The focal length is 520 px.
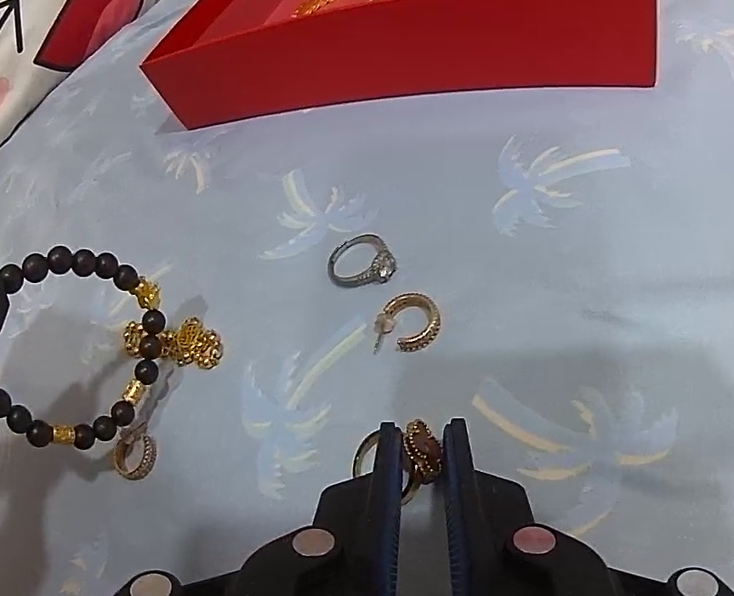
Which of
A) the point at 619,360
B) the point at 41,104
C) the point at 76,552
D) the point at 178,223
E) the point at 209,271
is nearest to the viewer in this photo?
the point at 619,360

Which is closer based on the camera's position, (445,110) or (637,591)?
(637,591)

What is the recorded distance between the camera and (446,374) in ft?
0.46

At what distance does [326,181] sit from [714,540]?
7.03 inches

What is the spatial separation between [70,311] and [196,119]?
0.12 m

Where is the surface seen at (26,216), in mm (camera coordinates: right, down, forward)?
(-239, -57, 309)

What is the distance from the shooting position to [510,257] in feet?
0.50

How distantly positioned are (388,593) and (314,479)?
67mm

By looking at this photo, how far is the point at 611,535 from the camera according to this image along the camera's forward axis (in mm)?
101

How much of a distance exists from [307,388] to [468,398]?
48mm

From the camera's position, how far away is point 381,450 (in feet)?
0.36

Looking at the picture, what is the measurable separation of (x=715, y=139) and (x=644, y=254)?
62mm

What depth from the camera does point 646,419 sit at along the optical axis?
0.369 ft

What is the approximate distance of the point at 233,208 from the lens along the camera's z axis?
21.6 centimetres

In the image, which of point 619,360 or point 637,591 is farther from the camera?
point 619,360

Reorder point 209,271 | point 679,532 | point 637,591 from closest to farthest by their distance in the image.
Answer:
1. point 637,591
2. point 679,532
3. point 209,271

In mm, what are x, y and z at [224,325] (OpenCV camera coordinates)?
(-50, 9, 180)

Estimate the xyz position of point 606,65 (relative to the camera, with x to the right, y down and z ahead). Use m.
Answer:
(0.090, -0.091, 0.174)

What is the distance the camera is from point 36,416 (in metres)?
0.19

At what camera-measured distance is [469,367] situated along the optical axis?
13.8cm

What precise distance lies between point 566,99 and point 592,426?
5.17 inches

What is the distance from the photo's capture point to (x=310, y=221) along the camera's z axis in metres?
0.19

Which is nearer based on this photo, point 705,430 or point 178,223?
point 705,430
